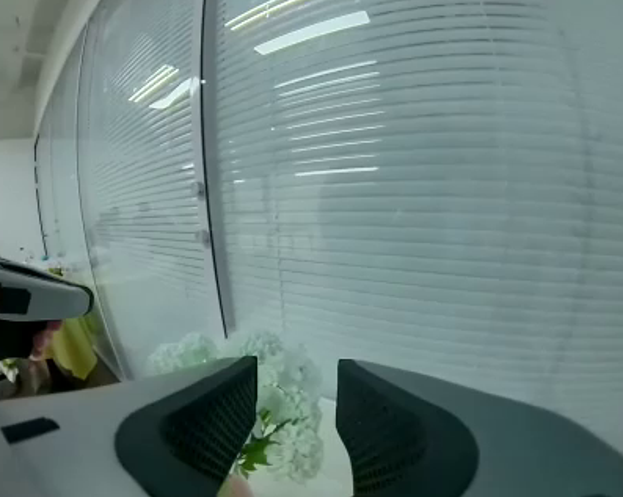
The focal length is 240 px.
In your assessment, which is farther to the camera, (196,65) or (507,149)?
(196,65)

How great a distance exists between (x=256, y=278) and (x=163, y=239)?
0.34m

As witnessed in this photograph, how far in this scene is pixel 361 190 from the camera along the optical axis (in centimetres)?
36.2

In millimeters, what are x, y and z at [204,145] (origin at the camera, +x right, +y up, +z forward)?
(-230, 225, 462)

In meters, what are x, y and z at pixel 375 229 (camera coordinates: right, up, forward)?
(0.101, 0.030, 0.365)

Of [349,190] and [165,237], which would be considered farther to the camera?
[165,237]

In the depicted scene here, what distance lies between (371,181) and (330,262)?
0.501ft

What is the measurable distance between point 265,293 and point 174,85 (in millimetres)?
576

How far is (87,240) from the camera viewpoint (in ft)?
3.22

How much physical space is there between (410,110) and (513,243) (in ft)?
0.79

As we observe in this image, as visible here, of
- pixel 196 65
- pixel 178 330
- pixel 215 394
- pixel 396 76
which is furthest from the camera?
pixel 178 330

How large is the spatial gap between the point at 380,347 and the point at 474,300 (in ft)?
0.58

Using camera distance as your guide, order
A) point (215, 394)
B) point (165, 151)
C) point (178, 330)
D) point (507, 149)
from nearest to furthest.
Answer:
point (215, 394), point (507, 149), point (165, 151), point (178, 330)

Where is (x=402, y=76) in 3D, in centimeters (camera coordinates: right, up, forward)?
(13.7, 25.6, 29.6)

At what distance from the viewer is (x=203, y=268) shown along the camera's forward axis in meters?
0.55

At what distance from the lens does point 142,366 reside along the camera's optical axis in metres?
0.96

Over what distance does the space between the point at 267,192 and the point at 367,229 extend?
0.20 meters

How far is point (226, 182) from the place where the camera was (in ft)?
1.57

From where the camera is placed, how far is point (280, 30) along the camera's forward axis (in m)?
0.35

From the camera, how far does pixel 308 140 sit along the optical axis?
0.38 metres

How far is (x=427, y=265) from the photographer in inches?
13.37

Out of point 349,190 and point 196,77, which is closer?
point 349,190

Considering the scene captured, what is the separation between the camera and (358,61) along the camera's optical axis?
1.040ft
